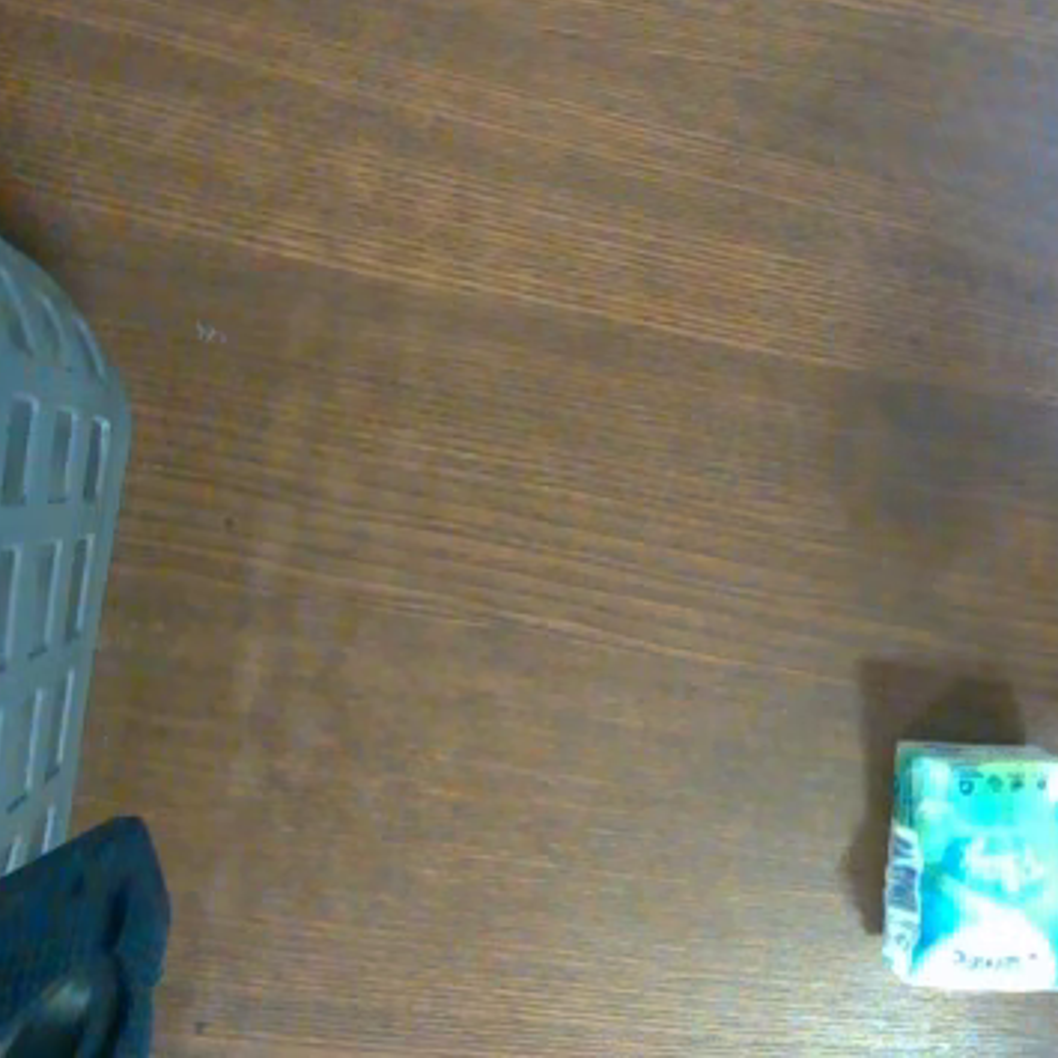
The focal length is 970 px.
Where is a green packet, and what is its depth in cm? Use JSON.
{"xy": [979, 832], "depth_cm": 29.9}
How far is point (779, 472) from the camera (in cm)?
32.5
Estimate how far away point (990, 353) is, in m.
0.332
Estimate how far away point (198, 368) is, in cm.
30.7
